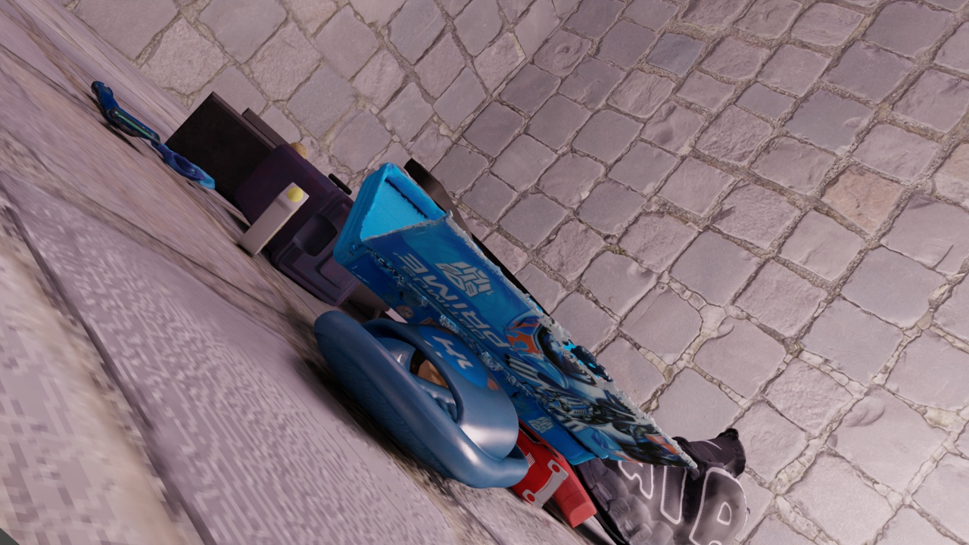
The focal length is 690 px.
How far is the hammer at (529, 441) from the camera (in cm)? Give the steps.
Opposite edges: (405, 163), (570, 527)
Physical size across the line of sight ≈ 32.6 cm
Size in the image = √((570 − 405)² + (527 − 163)²) = 400 px
Depth = focal length × physical size / size in the image = 690 × 32.6 / 400 = 56.2 cm
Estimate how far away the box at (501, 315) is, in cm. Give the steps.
Opposite edges: (361, 182), (695, 468)
Physical size across the line of sight ≈ 28.6 cm
Size in the image = √((695 − 361)² + (468 − 182)²) = 440 px
Depth = focal length × physical size / size in the image = 690 × 28.6 / 440 = 44.9 cm
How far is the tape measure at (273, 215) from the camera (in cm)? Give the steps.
Opposite edges: (300, 188), (244, 250)
Physical size across the line of sight ≈ 6.5 cm
Size in the image = √((300 − 244)² + (250 − 188)²) = 84 px
Depth = focal length × physical size / size in the image = 690 × 6.5 / 84 = 53.4 cm
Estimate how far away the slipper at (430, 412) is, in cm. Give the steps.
Opposite edges: (333, 311), (510, 487)
Physical size across the line of sight ≈ 14.1 cm
Size in the image = √((510 − 333)² + (487 − 311)²) = 250 px
Depth = focal length × physical size / size in the image = 690 × 14.1 / 250 = 38.9 cm
